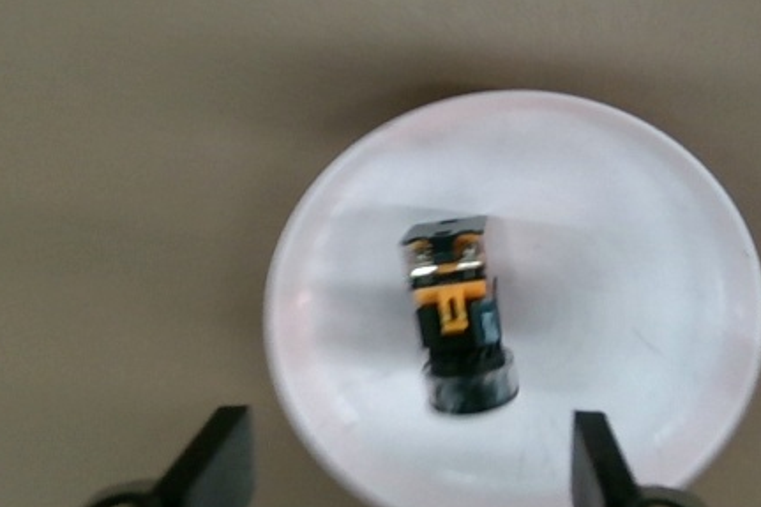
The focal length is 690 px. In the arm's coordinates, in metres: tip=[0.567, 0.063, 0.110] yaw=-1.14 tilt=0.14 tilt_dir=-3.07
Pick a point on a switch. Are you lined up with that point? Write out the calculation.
Switch: at (463, 318)
Going straight down, the gripper lands at: (438, 313)
Offset right in the image ≈ 0.009 m
Offset up in the image ≈ -0.002 m
Image right, in the arm's axes = (cos(yaw), sin(yaw)) = (cos(-1.14), sin(-1.14)) = (0.418, -0.909)
Image up, in the arm's axes = (-sin(yaw), cos(yaw)) = (0.909, 0.418)
Move = offset right × image right + offset up × image up = 0.009 × (0.418, -0.909) + (-0.002) × (0.909, 0.418) = (0.002, -0.009) m
Target = tip + move = (0.567, 0.063) + (0.002, -0.009) = (0.569, 0.054) m
Distance to move = √(0.002² + (-0.009)²) = 0.009 m
Lined up (within 0.02 m)? 0.009 < 0.02, so yes
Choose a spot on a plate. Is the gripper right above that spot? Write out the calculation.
Plate: at (652, 294)
Going straight down, the gripper lands at: (438, 313)
Offset right in the image ≈ 0.080 m
Offset up in the image ≈ -0.005 m, after correcting for the viewing angle (in raw pixels, the point is above the landing spot)
Image right, in the arm's axes = (cos(yaw), sin(yaw)) = (cos(-1.14), sin(-1.14)) = (0.418, -0.909)
Image up, in the arm's axes = (-sin(yaw), cos(yaw)) = (0.909, 0.418)
Move = offset right × image right + offset up × image up = 0.080 × (0.418, -0.909) + (-0.005) × (0.909, 0.418) = (0.029, -0.075) m
Target = tip + move = (0.567, 0.063) + (0.029, -0.075) = (0.596, -0.012) m
Distance to move = √(0.029² + (-0.075)²) = 0.080 m
Lined up (within 0.02 m)? 0.080 ≥ 0.02, so no
